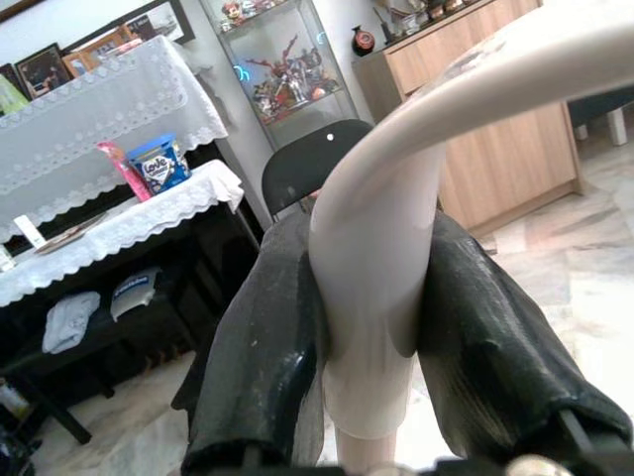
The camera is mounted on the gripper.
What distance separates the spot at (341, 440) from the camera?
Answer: 0.10 m.
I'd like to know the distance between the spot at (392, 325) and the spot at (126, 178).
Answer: 1.37 m.
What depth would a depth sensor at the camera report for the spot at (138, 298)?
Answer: 1.31 m.
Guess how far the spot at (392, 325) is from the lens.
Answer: 0.07 m.
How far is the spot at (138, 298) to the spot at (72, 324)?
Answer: 0.24 m.
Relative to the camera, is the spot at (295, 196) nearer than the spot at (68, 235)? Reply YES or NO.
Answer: YES.
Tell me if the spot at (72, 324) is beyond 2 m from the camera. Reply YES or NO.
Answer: NO.
